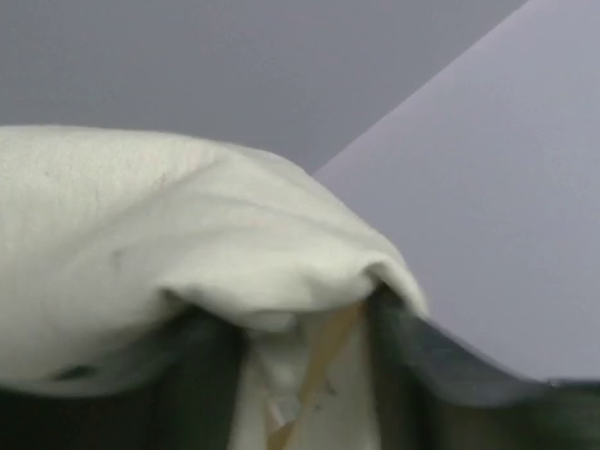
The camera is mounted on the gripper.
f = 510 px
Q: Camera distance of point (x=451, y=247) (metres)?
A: The depth of point (x=451, y=247) is 0.816 m.
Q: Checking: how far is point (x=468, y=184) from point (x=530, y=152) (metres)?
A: Between point (x=468, y=184) and point (x=530, y=152), the distance is 0.106 m.
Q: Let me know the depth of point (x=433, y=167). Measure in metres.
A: The camera sees point (x=433, y=167) at a depth of 0.836 m.
